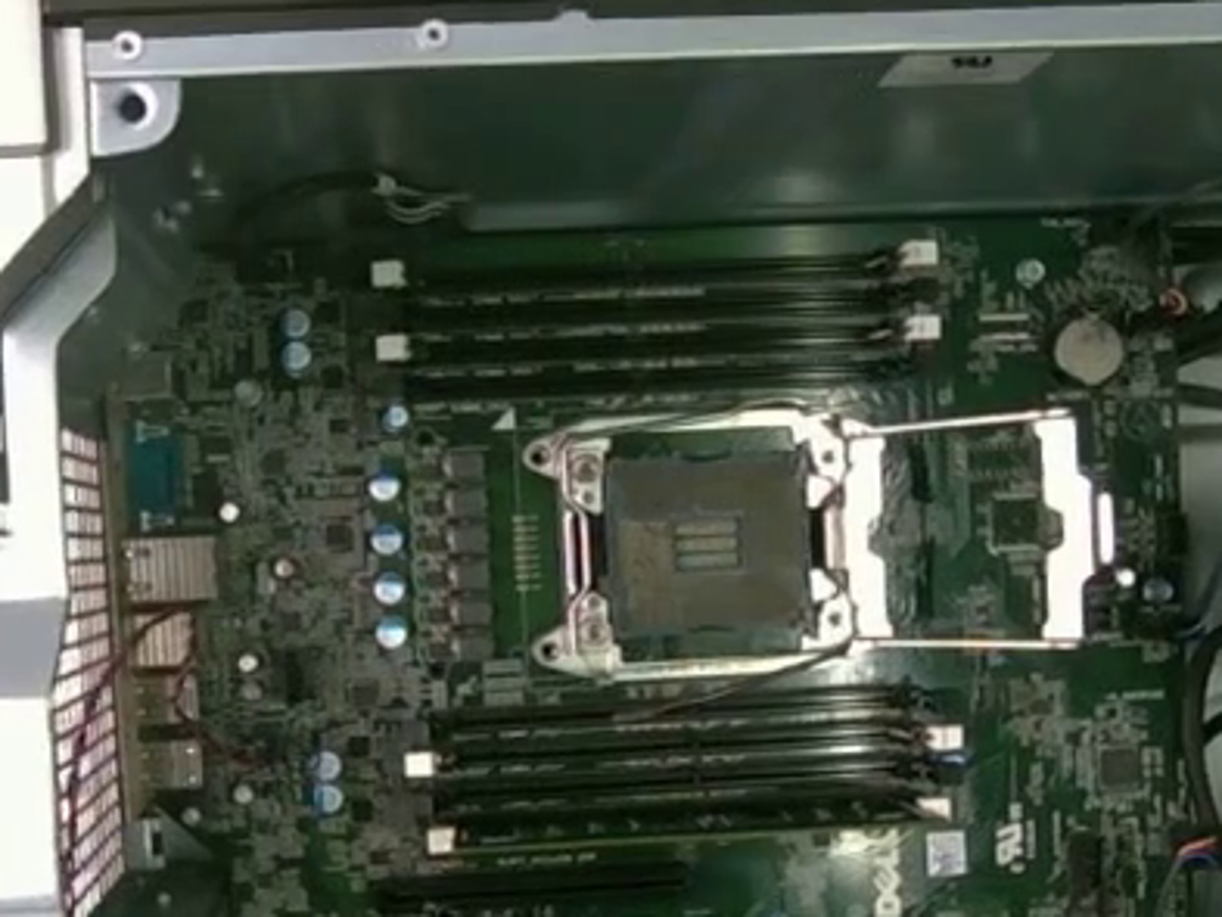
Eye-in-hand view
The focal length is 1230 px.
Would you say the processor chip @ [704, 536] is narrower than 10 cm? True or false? True
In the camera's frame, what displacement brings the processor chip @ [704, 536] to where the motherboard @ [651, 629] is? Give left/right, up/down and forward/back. Left by 1.5 cm / down by 2.7 cm / back by 0.0 cm
